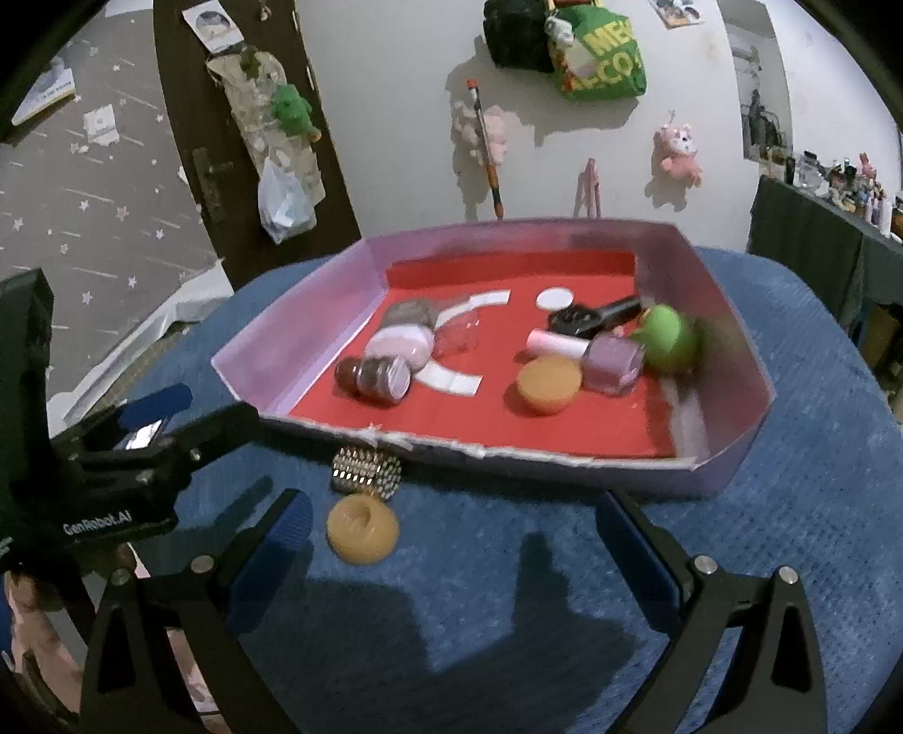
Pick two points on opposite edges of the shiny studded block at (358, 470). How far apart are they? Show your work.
Actual size ≈ 3.8 cm
Endpoints: (332, 465), (401, 480)
Size in the image = √((401 − 332)² + (480 − 465)²) = 71 px
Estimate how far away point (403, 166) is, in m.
1.248
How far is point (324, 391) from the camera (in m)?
0.260
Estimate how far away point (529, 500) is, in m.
0.161
